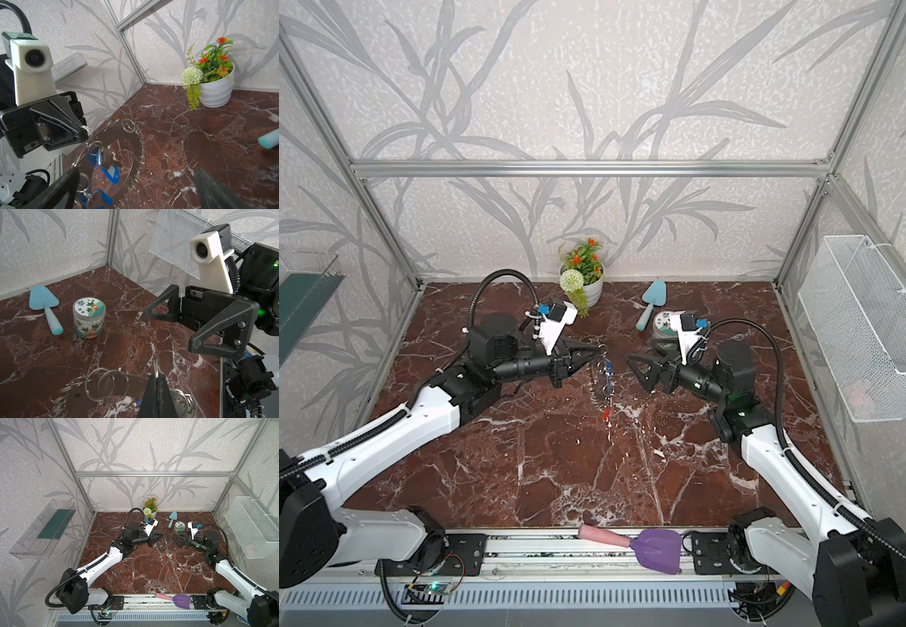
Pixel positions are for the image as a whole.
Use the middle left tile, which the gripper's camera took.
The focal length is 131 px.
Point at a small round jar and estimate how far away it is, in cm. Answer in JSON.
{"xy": [89, 316], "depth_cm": 34.7}
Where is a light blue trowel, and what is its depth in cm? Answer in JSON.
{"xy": [42, 300], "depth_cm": 41.5}
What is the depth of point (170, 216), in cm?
54.4
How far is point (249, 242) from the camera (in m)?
0.47
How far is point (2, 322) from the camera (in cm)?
34.4
